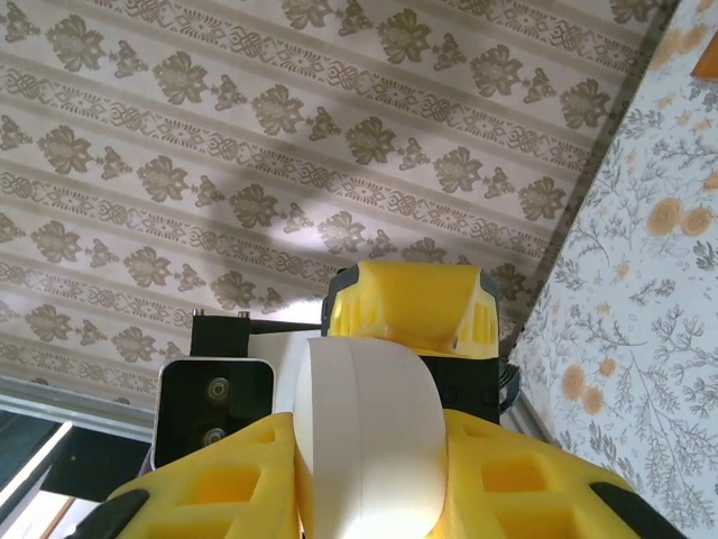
Which one's nearer, point <677, 331> or point <110, 53>? Format: JSON

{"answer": "point <677, 331>"}

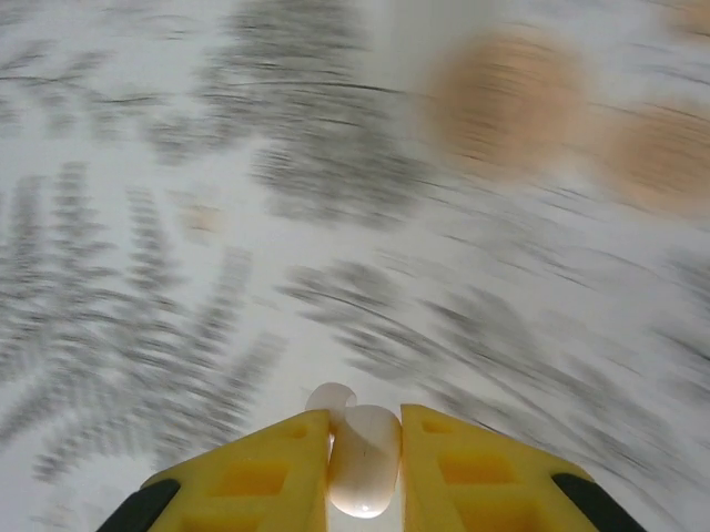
Which one's nearer, point <474, 161> or point <246, 68>? Format: JSON

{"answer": "point <474, 161>"}

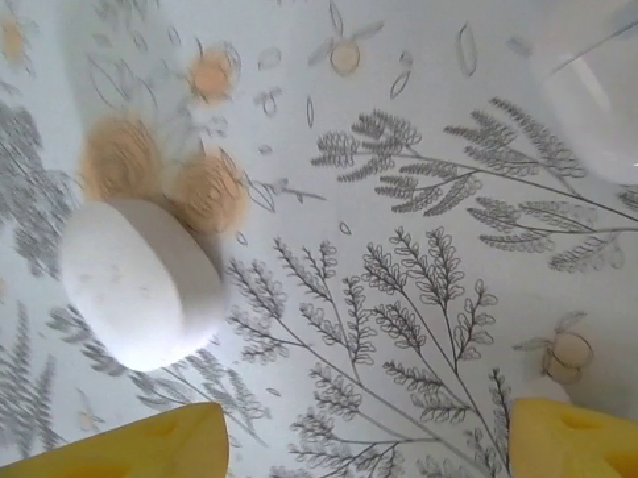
Which one's nearer, point <270, 146> or point <104, 464>? Format: JSON

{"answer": "point <104, 464>"}

